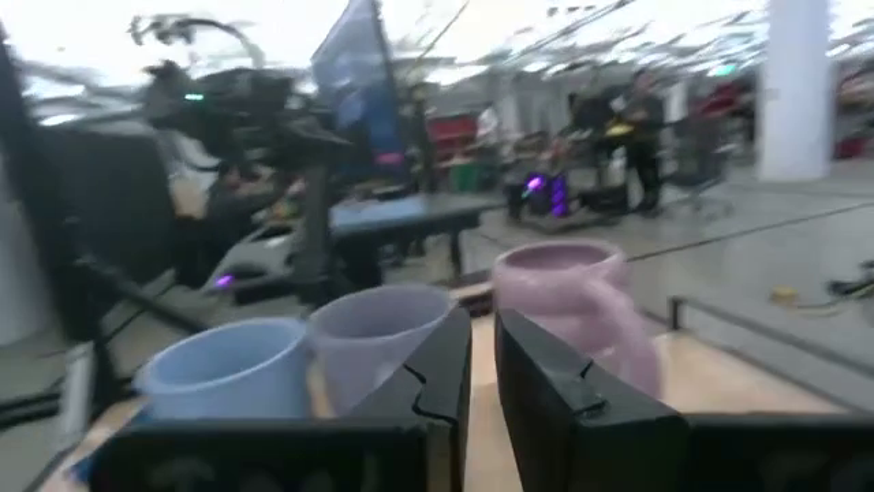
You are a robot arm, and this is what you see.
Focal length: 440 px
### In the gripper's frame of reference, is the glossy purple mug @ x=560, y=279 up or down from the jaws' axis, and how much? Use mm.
Down: 52 mm.

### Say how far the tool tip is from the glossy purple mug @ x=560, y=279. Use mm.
Roughly 161 mm.

